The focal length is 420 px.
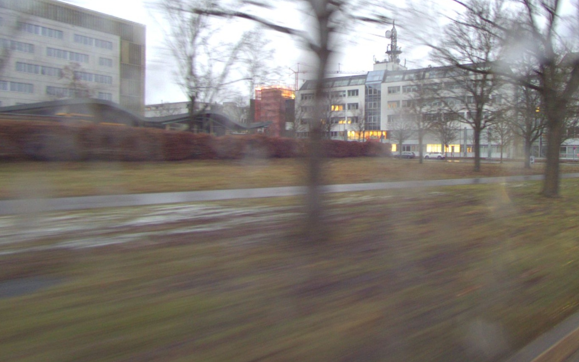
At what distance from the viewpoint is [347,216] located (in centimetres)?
864

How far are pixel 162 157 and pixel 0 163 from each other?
8939 mm

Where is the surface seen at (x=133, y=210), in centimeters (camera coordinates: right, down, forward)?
(-323, 58, 915)

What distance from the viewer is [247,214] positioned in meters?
8.74

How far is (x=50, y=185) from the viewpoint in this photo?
1442 centimetres

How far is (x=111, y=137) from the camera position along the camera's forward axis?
1010 inches

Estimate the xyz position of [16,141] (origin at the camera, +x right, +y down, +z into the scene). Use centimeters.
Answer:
(-1333, -192, 2185)

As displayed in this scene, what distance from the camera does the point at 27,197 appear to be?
36.8ft

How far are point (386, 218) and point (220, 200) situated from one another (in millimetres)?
4446

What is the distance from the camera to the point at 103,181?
16.3 m

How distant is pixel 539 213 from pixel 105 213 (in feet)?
30.7

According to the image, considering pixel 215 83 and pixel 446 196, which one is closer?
pixel 446 196

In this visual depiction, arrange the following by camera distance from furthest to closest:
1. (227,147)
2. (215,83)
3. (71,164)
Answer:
(215,83)
(227,147)
(71,164)

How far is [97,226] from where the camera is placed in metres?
7.73

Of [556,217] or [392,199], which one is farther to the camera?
[392,199]

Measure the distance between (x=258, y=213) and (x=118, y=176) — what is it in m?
11.6

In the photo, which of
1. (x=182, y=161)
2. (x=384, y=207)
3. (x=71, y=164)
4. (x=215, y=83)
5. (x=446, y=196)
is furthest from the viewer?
(x=215, y=83)

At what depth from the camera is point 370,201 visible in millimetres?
10902

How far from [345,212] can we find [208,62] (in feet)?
130

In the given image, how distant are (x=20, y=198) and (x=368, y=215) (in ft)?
27.8

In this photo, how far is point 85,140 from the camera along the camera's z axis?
79.7ft

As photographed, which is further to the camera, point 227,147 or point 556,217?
point 227,147

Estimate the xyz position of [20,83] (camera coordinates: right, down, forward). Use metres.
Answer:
(-49.95, -17.76, 82.07)
